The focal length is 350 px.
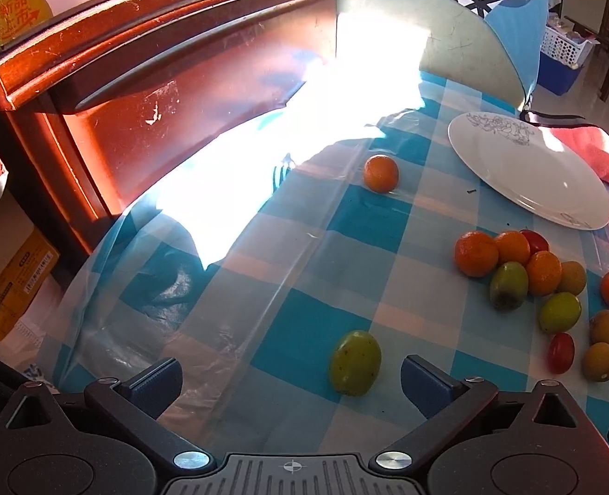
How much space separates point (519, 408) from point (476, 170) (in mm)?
259

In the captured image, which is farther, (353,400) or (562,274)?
(562,274)

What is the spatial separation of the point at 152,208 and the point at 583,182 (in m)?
0.449

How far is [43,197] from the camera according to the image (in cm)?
25.6

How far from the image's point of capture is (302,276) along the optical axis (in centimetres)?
23.2

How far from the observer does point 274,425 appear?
16.8 cm

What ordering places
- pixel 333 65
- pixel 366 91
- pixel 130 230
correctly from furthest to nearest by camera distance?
pixel 333 65
pixel 366 91
pixel 130 230

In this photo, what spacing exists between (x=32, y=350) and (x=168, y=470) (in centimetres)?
34.5

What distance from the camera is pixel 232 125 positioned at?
1.077 ft

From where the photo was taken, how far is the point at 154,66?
209 millimetres

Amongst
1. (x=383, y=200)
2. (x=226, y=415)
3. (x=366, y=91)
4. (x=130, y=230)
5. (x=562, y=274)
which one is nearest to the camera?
(x=226, y=415)

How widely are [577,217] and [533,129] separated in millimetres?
172

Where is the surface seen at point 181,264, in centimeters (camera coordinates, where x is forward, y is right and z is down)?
(24.0, -8.9, 1.1)

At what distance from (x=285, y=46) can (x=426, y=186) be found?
23.5 cm

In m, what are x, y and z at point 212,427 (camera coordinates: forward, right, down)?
(0.165, -0.050, 0.098)

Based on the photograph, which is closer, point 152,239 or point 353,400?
point 353,400

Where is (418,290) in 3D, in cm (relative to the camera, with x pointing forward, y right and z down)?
(22.2, 7.7, 2.8)

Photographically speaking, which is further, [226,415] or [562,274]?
[562,274]

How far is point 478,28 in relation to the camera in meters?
0.378

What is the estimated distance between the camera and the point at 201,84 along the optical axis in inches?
10.43

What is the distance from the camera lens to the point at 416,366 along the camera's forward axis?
4.83 inches

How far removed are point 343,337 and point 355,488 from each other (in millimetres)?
135

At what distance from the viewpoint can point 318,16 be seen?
1.300 ft
